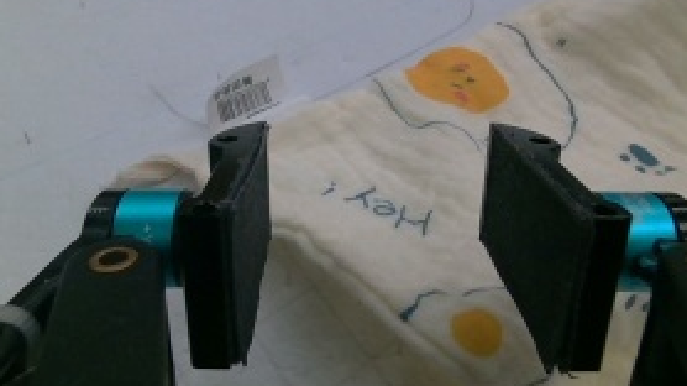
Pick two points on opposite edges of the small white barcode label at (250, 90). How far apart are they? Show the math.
Physical size ~ 2.9 cm
Endpoints: (207, 110), (279, 77)
Apparent size = sqrt((279 - 207)**2 + (110 - 77)**2) = 79 px
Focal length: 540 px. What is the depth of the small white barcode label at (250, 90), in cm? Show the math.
Depth = focal length * physical size / apparent size = 540 * 2.9 / 79 = 19.8 cm
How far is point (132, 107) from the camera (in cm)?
18.1
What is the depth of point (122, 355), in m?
0.052
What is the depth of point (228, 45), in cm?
20.6
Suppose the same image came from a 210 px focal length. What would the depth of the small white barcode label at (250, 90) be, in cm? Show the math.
Depth = focal length * physical size / apparent size = 210 * 2.9 / 79 = 7.7 cm
